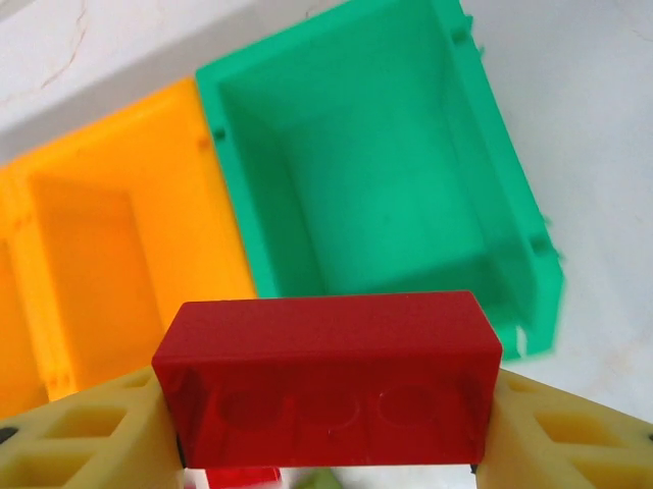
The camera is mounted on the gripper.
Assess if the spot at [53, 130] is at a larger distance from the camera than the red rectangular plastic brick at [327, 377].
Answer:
yes
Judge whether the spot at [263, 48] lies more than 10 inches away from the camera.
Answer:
no
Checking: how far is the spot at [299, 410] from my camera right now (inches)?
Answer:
3.0 inches
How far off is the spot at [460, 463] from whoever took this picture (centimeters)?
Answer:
7.8 centimeters
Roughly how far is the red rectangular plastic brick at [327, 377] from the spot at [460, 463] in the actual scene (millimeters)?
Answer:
33 millimeters
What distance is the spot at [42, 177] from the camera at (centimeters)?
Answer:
22.0 centimeters
